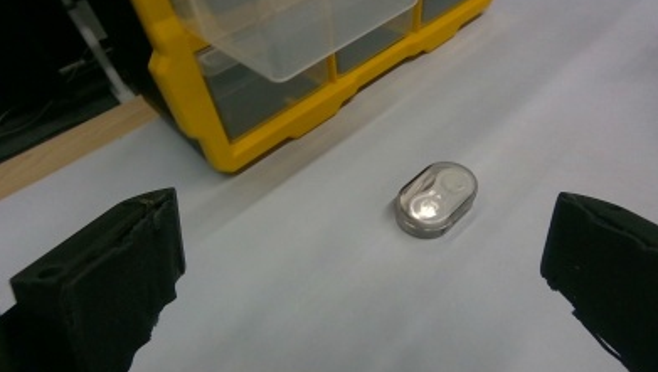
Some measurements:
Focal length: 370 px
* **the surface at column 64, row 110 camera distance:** 1521 mm.
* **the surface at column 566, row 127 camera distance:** 308 mm.
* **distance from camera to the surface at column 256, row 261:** 252 mm.
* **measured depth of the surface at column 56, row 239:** 284 mm.
